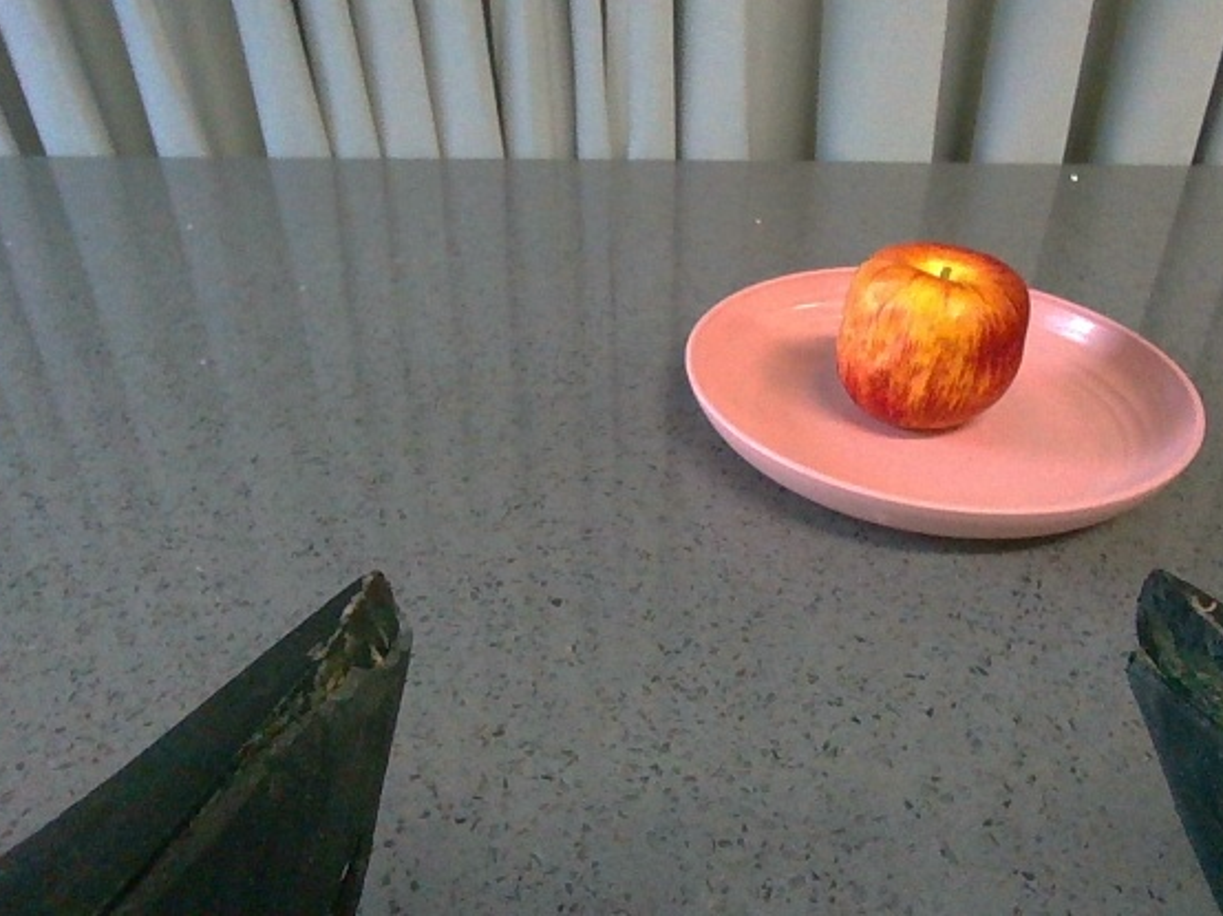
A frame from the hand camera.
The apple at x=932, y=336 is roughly 2.6 in across.
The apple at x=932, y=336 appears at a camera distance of 12.1 in.
